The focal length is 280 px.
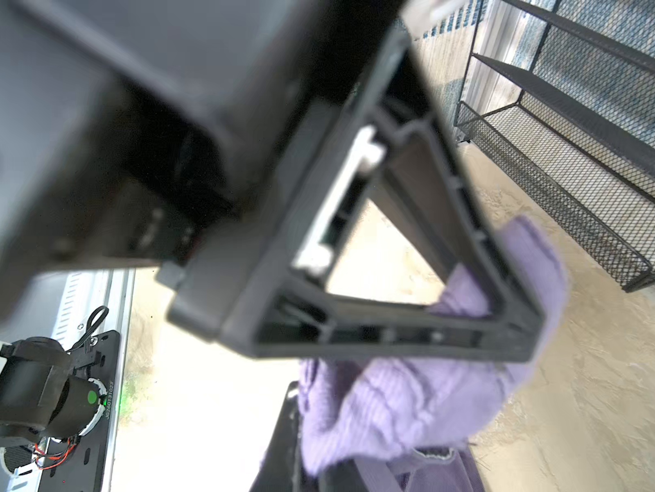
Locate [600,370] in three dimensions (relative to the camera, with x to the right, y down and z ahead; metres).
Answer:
(0.320, 0.136, 0.352)

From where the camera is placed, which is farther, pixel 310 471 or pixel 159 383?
pixel 159 383

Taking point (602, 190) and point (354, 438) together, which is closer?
point (354, 438)

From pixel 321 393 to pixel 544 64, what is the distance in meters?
0.596

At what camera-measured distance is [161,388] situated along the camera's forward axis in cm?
37.1

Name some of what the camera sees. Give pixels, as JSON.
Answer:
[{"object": "black wire rack", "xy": [599, 149]}, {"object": "bunched trousers", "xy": [408, 408]}]

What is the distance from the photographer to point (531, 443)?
316 mm

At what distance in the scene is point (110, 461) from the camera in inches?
12.78

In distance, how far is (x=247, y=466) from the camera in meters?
0.317

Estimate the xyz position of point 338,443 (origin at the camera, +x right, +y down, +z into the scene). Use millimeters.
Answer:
(2, 44, 68)

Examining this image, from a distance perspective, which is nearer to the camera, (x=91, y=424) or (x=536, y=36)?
(x=91, y=424)

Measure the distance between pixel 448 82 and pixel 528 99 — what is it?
5.56 inches

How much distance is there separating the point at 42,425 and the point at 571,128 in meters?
0.770

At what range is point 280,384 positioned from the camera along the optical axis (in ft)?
1.195

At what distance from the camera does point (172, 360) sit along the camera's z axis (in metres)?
0.392

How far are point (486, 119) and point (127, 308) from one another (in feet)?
2.413

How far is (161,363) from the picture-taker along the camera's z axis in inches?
15.34

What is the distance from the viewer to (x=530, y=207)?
1.640ft
